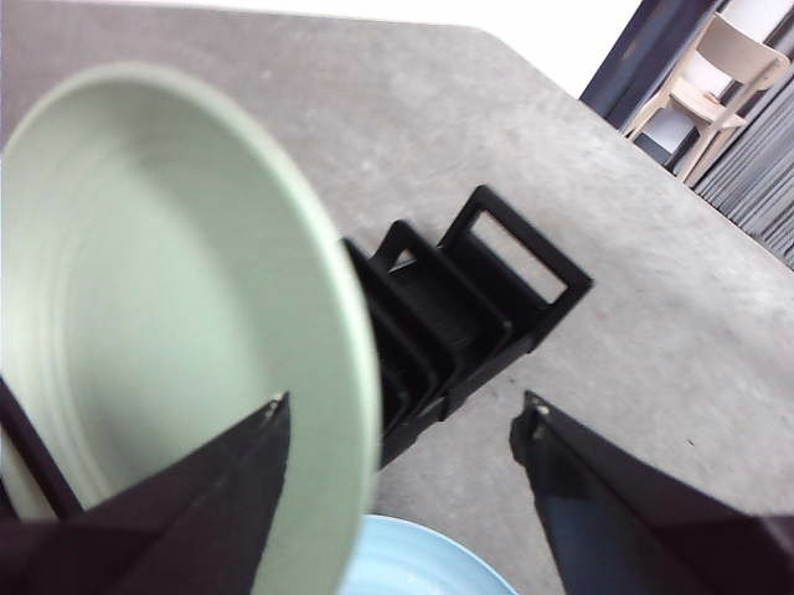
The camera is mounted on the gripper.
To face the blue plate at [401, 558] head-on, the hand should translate 3 millimetres to the left and 158 millimetres down.
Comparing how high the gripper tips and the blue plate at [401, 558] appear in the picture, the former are higher.
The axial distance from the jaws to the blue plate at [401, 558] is 113 millimetres.
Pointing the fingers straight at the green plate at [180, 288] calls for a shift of 84 millimetres to the left and 2 millimetres up.
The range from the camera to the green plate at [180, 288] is 210 millimetres.
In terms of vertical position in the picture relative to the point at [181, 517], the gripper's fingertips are further up.
